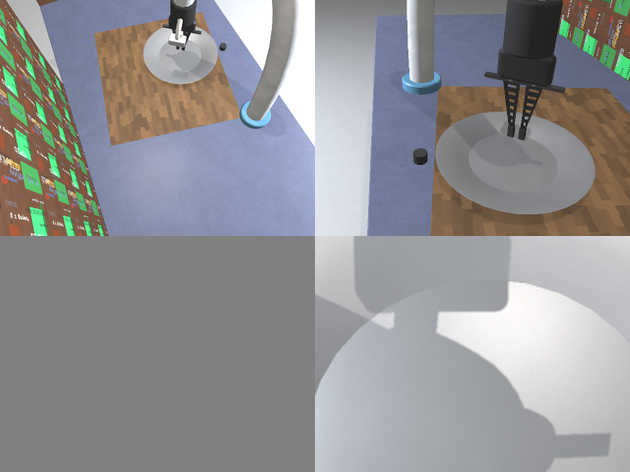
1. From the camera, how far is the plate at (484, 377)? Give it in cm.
~14.7 centimetres.
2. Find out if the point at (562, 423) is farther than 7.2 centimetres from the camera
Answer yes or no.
Yes.
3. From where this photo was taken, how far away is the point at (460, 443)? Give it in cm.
~15.1 centimetres.
